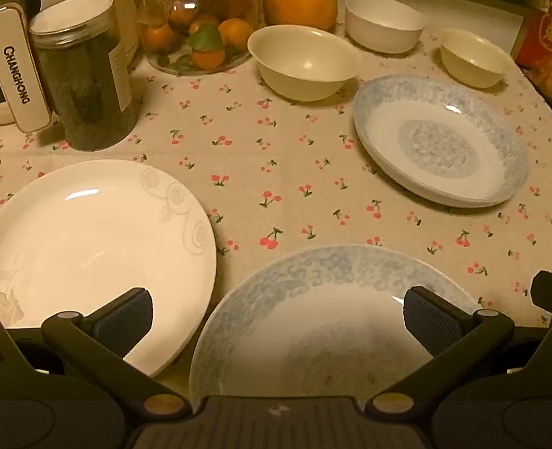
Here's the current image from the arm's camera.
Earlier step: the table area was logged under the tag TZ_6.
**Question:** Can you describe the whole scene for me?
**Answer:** Several plates and bowls, some white or cream and some with a blue-grey pattern, are spread over a pale cloth printed with small red cherries. Along the back are a dark-filled jar, some orange fruit and an item labelled CHANGHONG. Black gripper fingers reach in from the bottom of the view.

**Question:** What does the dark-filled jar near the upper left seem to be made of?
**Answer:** Clear glass or plastic

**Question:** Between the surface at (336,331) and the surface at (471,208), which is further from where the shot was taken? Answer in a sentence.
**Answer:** The surface at (471,208) is farther.

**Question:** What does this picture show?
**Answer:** A two-fingered gripper is held over a table set with plates and bowls on a patterned cloth.

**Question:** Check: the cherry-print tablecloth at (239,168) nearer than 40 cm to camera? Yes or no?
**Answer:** yes

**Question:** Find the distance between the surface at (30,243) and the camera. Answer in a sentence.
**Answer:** It's roughly 24.4 cm from the lens.

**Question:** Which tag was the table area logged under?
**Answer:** TZ_6

